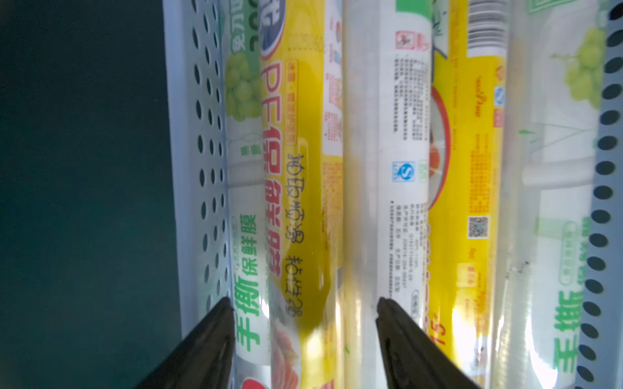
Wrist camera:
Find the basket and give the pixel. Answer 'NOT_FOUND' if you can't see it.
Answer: [202, 134]
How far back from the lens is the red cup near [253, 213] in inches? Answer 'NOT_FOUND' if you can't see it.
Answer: NOT_FOUND
